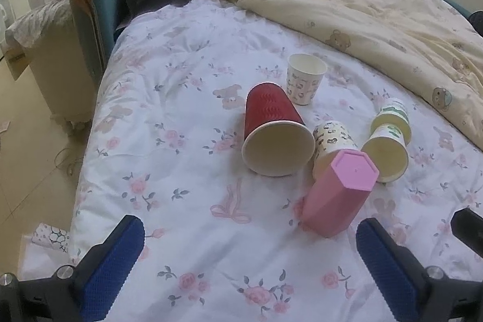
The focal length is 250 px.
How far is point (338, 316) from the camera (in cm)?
19.6
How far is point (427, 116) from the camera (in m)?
0.43
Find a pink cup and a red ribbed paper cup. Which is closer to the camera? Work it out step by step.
Pink cup: pixel (341, 191), depth ≈ 21.6 cm
Red ribbed paper cup: pixel (278, 144), depth ≈ 29.2 cm
Comparison: 21.6 < 29.2
Closer to the camera: pink cup
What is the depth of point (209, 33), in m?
0.57
